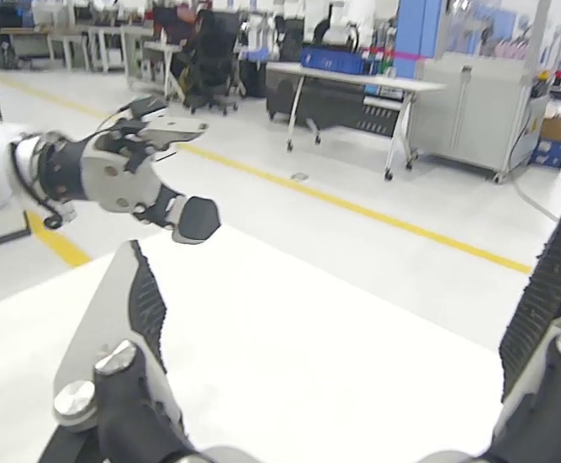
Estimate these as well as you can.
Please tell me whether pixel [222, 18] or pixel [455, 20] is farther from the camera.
Pixel [222, 18]

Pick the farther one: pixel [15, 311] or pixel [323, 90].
Pixel [323, 90]

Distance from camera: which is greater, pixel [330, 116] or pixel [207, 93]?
Pixel [207, 93]

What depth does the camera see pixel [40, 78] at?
6.01 m

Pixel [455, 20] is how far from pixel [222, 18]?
2.89 m

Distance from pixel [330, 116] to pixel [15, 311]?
3.43 m

